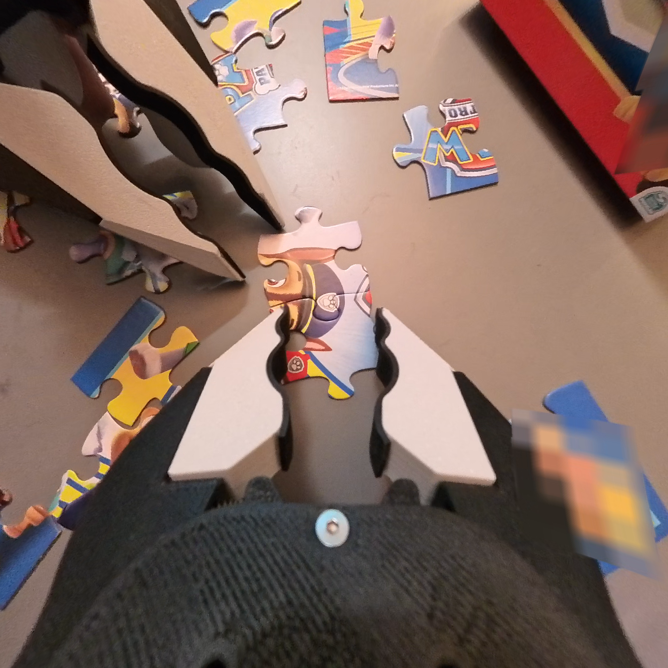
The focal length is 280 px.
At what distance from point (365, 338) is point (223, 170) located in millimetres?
112

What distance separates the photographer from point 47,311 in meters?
0.161

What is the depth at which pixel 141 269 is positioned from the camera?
0.535 feet

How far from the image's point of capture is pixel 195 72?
115 mm

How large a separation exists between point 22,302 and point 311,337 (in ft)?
0.550

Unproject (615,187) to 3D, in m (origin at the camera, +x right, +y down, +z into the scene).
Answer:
(0.170, -0.088, 0.169)

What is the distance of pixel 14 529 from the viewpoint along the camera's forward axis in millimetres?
147

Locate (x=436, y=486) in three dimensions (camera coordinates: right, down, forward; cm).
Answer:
(2.3, 3.4, 6.3)

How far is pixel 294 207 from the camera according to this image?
168mm

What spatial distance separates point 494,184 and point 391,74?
0.095 m

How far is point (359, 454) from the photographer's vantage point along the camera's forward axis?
15.2cm

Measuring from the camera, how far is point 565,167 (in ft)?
0.559

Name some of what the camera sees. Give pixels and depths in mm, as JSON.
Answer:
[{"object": "desk", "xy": [470, 289], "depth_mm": 163}, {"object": "red box", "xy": [564, 72], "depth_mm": 154}]

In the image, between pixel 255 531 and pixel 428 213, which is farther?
pixel 428 213

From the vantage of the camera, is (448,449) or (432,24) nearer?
(448,449)

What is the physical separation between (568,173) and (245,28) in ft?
0.729

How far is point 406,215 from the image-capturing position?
6.61 inches

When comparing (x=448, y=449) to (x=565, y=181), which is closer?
(x=448, y=449)
